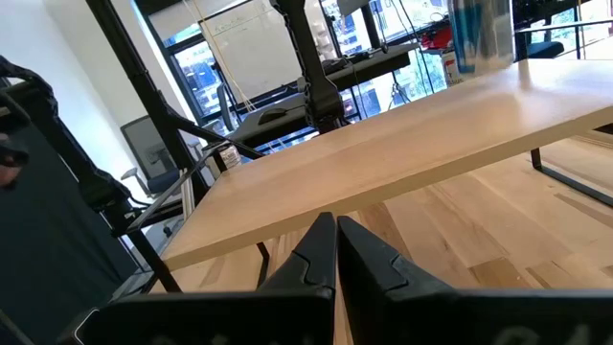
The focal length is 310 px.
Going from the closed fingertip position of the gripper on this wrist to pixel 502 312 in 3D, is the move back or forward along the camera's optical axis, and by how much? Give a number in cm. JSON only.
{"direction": "back", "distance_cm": 7.4}

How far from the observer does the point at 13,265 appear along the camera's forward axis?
1.862 meters

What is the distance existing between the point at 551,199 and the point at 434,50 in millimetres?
2986

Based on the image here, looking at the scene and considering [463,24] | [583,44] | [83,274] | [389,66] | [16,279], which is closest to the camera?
[463,24]

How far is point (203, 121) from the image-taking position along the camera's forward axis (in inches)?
152.77

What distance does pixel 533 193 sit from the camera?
374 mm

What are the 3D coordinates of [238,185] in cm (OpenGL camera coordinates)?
(-8.0, -1.4, -33.5)

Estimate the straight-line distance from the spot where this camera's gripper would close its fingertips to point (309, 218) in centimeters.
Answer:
11.5

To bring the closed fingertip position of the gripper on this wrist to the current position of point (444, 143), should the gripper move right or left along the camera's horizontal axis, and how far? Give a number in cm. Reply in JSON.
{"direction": "right", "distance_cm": 9.1}

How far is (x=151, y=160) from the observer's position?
3.542 meters

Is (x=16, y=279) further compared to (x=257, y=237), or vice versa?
(x=16, y=279)

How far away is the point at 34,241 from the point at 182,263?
8.210 feet

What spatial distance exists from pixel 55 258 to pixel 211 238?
2.579 m

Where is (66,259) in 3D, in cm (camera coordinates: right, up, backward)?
(-175.7, -62.2, -218.7)

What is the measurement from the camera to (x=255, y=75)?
363.9 centimetres

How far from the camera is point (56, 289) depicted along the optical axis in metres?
2.063

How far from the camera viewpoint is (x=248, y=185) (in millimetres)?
321

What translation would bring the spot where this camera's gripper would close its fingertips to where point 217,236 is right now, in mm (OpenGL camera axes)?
(-83, -31, -128)

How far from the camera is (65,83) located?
2.962 meters

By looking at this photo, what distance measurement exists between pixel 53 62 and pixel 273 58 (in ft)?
7.019

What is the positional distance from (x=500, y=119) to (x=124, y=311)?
0.270m

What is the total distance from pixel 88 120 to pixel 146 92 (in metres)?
3.091

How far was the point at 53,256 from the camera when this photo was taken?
82.49 inches

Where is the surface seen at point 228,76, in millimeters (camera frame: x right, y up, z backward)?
(-987, 1130, -3635)

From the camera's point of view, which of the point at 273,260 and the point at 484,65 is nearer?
the point at 484,65

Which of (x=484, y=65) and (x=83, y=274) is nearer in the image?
(x=484, y=65)

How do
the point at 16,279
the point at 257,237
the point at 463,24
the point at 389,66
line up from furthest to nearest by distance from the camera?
1. the point at 16,279
2. the point at 389,66
3. the point at 463,24
4. the point at 257,237
